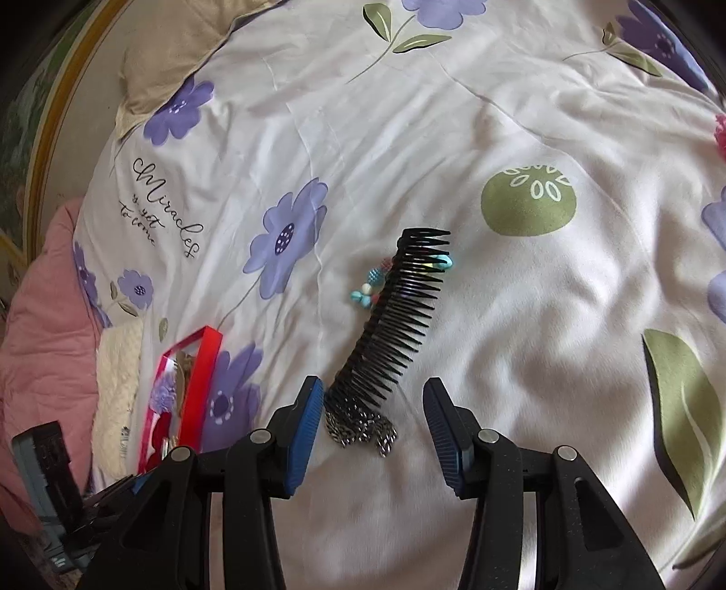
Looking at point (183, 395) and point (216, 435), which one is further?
point (183, 395)

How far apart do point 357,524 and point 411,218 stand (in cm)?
21.5

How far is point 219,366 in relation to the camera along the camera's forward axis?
307 mm

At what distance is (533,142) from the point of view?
0.17 meters

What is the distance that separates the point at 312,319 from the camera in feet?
0.81

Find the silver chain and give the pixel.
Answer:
(360,429)

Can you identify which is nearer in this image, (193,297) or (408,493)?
(408,493)

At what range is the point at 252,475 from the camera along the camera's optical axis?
0.06 metres

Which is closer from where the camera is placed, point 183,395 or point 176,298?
point 183,395

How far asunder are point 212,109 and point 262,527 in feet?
1.78

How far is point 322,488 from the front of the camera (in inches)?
5.75

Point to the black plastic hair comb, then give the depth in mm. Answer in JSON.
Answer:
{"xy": [397, 317], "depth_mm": 176}

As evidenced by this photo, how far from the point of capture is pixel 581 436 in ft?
0.26

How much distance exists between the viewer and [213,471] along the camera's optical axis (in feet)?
0.21

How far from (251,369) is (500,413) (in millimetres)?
248

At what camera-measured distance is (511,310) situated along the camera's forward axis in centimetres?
13.5

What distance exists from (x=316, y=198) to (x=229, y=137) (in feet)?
0.74

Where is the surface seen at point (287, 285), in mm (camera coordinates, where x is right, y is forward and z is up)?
(-93, 311, 29)

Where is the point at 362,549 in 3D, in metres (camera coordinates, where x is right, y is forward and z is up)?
(-0.003, 0.104, -0.122)
